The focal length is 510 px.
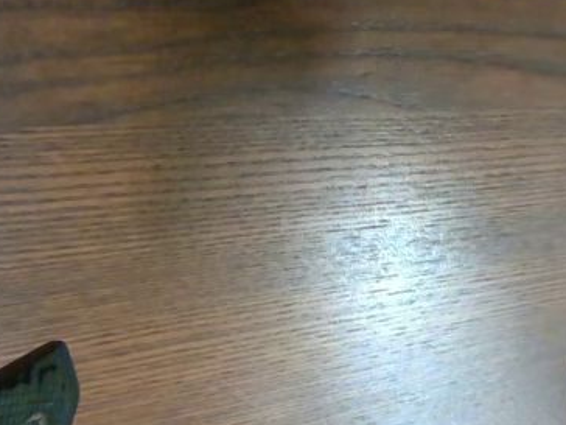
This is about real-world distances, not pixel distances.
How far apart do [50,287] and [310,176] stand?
6.4 cm

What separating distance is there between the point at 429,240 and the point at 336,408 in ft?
0.222

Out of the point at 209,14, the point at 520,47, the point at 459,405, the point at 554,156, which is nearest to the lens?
the point at 209,14

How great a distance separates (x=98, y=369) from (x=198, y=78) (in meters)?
0.079

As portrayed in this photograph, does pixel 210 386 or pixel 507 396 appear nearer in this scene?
pixel 210 386

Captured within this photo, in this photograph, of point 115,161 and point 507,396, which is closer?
point 115,161

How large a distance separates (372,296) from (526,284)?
0.060 m

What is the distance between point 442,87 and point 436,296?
6.9 centimetres

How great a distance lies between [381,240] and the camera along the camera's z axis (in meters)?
0.140

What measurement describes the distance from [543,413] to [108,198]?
8.09 inches

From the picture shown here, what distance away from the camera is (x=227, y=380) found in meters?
0.149

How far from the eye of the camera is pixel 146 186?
11.3 cm

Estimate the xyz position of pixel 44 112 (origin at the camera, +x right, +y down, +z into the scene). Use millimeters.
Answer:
(-45, -19, 100)

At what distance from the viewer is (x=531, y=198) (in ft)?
0.486

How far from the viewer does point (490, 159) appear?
0.446 feet

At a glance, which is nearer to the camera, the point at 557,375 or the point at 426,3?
the point at 426,3

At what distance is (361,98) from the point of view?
4.58 inches

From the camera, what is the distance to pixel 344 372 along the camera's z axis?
0.534 feet

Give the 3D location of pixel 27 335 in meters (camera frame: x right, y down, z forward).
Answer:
(-0.059, 0.028, 0.124)

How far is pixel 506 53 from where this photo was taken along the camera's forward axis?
121 millimetres

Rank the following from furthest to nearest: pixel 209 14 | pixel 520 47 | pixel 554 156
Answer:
pixel 554 156, pixel 520 47, pixel 209 14

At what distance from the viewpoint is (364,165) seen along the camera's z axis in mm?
126

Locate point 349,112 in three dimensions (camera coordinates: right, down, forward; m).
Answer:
(0.016, -0.023, 0.117)
